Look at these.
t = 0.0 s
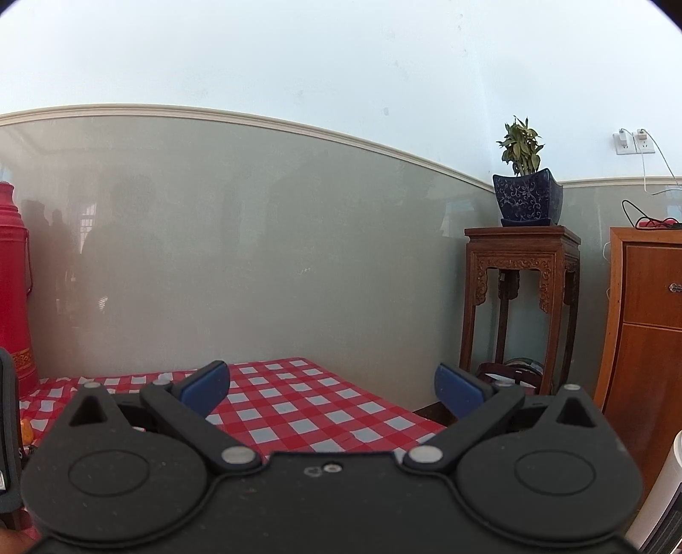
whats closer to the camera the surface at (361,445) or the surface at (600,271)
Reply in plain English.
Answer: The surface at (361,445), I think.
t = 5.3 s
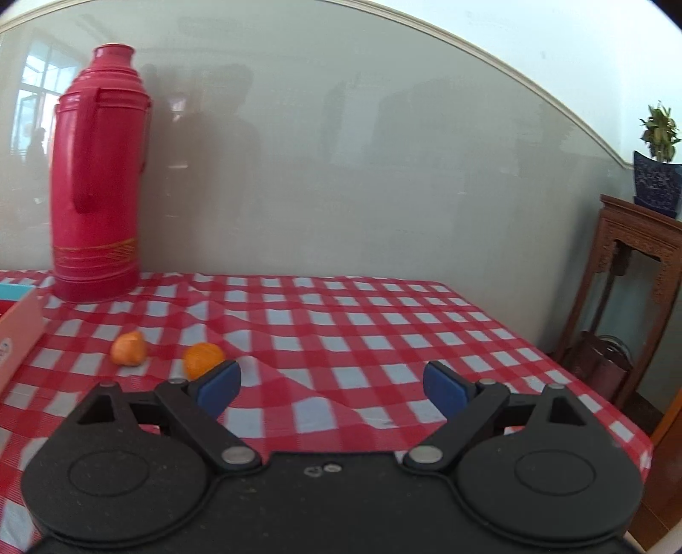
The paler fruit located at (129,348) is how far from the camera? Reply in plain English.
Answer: The depth is 24.7 centimetres.
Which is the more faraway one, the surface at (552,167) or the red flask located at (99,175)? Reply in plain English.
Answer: The surface at (552,167), by depth.
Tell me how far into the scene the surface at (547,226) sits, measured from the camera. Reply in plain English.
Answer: About 74.0 centimetres from the camera.
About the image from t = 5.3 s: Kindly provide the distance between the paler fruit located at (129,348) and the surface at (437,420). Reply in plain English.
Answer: That's roughly 29.0 centimetres.
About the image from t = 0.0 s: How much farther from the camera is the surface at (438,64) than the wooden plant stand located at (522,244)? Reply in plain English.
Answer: Approximately 25.5 centimetres.
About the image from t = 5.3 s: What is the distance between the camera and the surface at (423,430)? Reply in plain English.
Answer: It's roughly 24.5 centimetres from the lens.
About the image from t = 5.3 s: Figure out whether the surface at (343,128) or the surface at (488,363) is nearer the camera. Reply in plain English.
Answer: That would be the surface at (488,363).
